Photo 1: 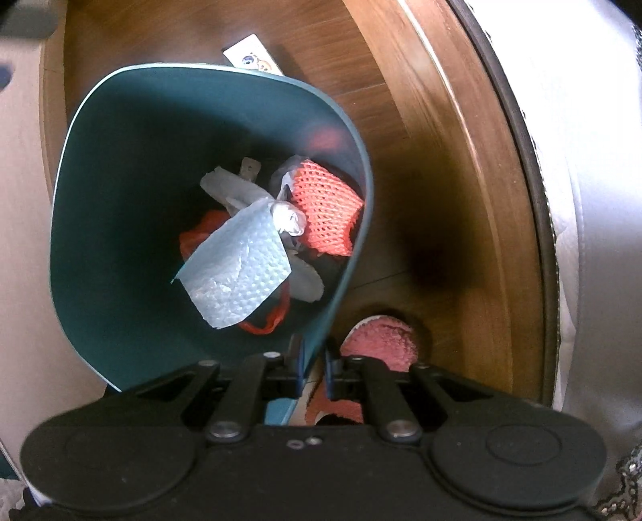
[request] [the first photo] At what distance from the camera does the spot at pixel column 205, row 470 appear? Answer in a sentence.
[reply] The range from the camera to the spot at pixel column 205, row 470 is 39 mm.
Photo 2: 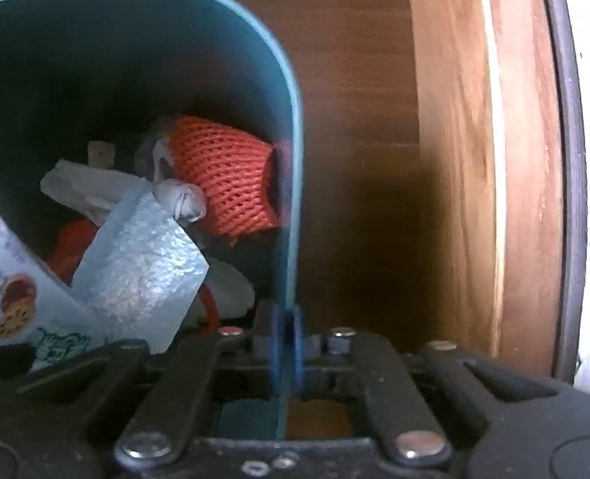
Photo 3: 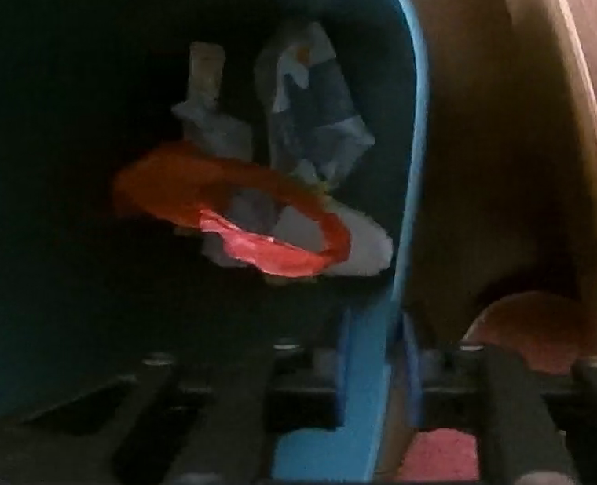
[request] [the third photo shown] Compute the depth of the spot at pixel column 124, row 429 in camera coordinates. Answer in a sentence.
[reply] The z-distance from the camera to the spot at pixel column 124, row 429 is 70 mm.
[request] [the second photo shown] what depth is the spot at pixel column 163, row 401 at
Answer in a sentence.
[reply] The camera is separated from the spot at pixel column 163, row 401 by 67 mm.
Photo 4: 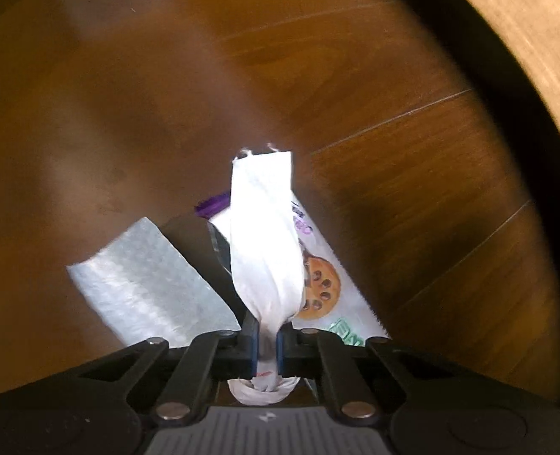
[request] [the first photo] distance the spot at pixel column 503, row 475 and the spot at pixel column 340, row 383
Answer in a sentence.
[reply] The spot at pixel column 340, row 383 lies at a distance from the spot at pixel column 503, row 475 of about 63 mm.
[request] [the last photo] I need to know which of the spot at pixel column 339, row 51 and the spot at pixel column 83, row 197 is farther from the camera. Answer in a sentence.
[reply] Given the spot at pixel column 339, row 51 and the spot at pixel column 83, row 197, the farther one from the lens is the spot at pixel column 339, row 51.
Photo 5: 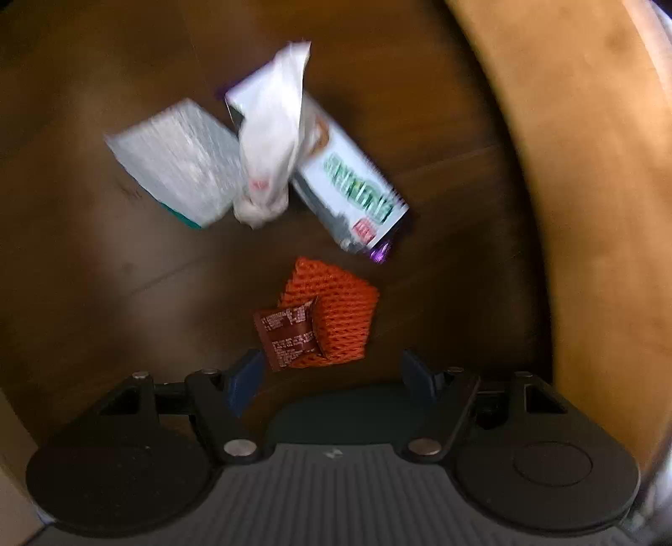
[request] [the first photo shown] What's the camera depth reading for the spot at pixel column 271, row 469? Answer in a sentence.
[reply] The distance from the camera to the spot at pixel column 271, row 469 is 41 mm.
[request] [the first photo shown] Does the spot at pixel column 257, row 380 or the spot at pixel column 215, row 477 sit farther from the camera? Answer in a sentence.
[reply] Of the spot at pixel column 257, row 380 and the spot at pixel column 215, row 477, the more remote from the camera is the spot at pixel column 257, row 380.
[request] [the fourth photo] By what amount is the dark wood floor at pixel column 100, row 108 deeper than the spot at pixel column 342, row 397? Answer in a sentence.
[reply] How much farther the dark wood floor at pixel column 100, row 108 is than the spot at pixel column 342, row 397 from the camera: 151 mm.
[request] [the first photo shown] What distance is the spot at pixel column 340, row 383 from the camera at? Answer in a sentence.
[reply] Along the camera's viewing axis, the spot at pixel column 340, row 383 is 94 mm out.
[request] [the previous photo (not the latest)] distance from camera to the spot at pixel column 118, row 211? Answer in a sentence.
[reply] The distance from the camera to the spot at pixel column 118, row 211 is 206 mm.
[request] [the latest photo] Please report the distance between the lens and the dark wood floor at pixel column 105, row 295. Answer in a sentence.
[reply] From where the picture was taken, the dark wood floor at pixel column 105, row 295 is about 216 mm away.
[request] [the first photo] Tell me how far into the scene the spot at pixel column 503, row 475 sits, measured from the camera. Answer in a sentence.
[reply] From the lens, the spot at pixel column 503, row 475 is about 37 mm away.
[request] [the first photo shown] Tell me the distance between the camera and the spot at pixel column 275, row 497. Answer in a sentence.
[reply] The spot at pixel column 275, row 497 appears at a camera distance of 36 mm.
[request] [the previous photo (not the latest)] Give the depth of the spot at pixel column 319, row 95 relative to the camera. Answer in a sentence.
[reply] From where the picture was taken, the spot at pixel column 319, row 95 is about 237 mm away.
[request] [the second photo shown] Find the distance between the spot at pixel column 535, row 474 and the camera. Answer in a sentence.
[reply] The spot at pixel column 535, row 474 sits 48 mm from the camera.
